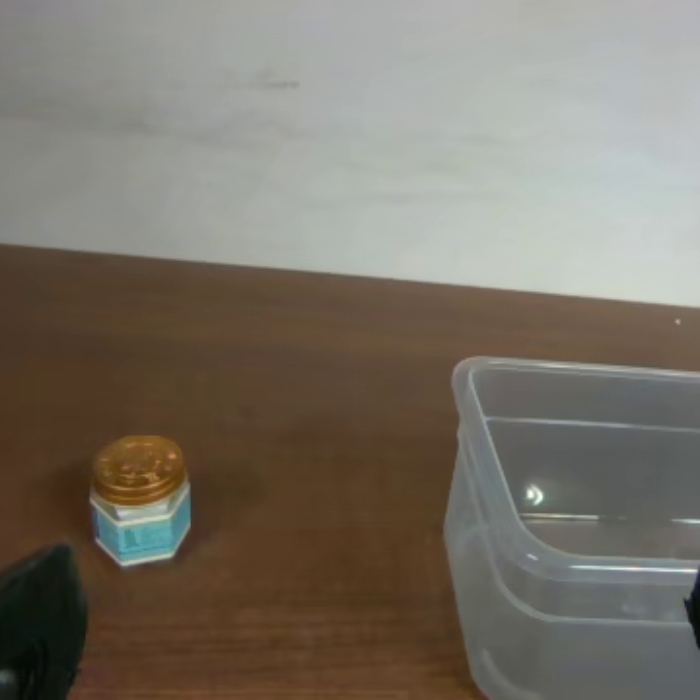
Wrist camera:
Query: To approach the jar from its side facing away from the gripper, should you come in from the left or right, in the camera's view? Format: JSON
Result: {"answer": "left"}
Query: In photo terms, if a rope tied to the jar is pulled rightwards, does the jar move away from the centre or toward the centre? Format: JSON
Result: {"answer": "toward the centre"}
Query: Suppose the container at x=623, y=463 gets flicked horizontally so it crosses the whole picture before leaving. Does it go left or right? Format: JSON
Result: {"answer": "left"}
